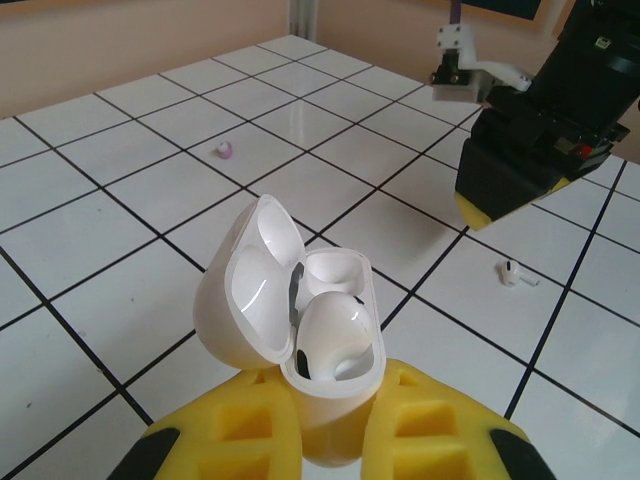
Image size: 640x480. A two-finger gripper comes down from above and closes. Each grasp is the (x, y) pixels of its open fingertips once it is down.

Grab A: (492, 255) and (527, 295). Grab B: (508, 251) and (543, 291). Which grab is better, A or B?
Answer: A

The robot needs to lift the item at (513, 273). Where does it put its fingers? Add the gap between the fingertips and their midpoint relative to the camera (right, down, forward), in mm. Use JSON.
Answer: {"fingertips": [[489, 262], [531, 285]], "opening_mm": 39, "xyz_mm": [169, 27, 347]}

